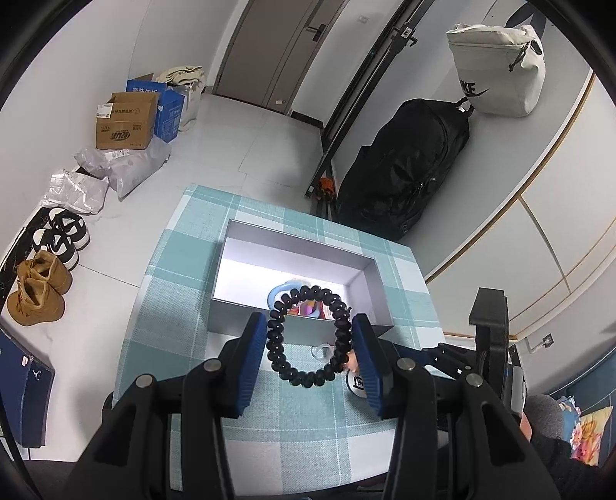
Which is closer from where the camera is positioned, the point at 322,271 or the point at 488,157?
the point at 322,271

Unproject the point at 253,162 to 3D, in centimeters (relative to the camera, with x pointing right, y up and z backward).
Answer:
(-31.2, 57.6, -125.5)

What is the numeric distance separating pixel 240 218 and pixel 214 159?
1.020 m

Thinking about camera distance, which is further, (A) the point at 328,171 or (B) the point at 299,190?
(A) the point at 328,171

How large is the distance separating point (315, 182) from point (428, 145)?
79.8 cm

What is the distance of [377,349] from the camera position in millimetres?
86

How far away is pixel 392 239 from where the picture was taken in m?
0.582

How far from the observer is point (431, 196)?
1.704 feet

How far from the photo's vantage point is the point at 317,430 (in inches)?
7.33

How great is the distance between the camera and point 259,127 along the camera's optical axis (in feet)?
5.352

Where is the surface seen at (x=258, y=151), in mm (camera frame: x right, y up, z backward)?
(-311, 698, -1362)

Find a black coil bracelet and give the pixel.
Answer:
[309,339]

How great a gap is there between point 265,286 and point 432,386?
228 mm

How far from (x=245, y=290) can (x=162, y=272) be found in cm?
9.7

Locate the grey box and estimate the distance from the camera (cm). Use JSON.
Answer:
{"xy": [375, 292], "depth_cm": 27.1}

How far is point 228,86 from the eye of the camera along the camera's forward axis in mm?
1816

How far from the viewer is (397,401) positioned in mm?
62

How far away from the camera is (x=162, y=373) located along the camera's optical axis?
6.40 inches
